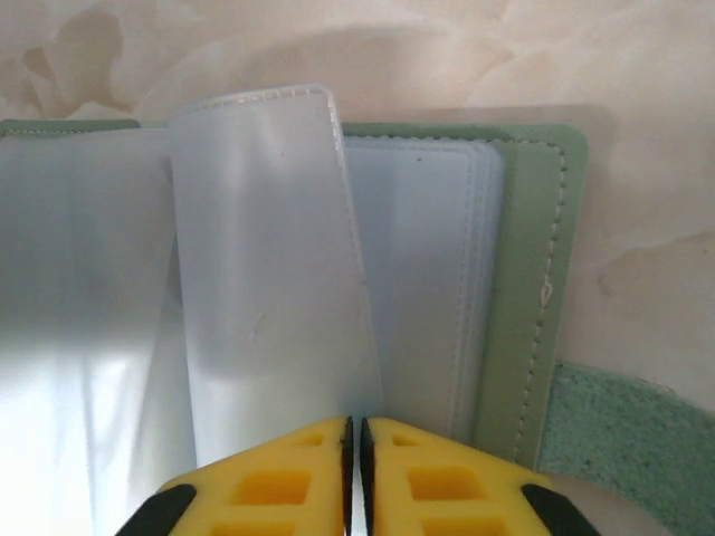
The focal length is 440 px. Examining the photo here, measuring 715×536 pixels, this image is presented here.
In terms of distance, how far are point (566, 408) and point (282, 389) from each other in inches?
2.18

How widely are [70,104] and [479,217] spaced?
119 mm

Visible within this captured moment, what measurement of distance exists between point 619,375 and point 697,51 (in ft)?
0.18

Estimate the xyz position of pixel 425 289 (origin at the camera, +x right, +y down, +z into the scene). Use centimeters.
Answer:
(1.3, 0.3, 8.2)

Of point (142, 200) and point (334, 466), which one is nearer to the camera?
point (334, 466)

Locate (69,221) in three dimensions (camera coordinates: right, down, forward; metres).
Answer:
(-0.071, -0.013, 0.108)

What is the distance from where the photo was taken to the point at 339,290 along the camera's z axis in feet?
0.28

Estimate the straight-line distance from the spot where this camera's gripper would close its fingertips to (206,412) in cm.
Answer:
3.5

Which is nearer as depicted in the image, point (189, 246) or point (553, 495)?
point (553, 495)

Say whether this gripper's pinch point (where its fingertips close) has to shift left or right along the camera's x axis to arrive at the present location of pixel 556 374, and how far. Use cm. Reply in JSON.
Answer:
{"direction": "right", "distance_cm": 3.6}

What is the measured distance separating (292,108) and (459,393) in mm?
62

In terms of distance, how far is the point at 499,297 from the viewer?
8.1 centimetres

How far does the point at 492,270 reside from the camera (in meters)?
0.08

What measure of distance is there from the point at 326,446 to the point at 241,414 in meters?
0.03

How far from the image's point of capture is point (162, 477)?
11.3cm

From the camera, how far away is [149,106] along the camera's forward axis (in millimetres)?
113

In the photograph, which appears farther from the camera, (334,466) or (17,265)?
(17,265)

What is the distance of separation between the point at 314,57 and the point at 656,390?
92 mm

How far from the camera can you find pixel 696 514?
0.245ft

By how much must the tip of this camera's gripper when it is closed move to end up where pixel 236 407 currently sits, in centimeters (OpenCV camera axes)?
(-2.7, -0.6, 0.1)

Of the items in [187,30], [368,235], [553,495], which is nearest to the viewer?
[553,495]

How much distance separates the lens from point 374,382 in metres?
0.09

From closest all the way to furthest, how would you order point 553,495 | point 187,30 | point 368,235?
point 553,495
point 368,235
point 187,30

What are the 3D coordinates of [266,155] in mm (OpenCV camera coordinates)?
(-17, -22, 83)

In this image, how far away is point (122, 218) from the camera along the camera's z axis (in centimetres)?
10.4

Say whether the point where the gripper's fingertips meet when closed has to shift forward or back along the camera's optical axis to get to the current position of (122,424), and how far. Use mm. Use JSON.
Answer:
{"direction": "forward", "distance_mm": 19}

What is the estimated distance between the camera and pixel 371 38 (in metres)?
0.09
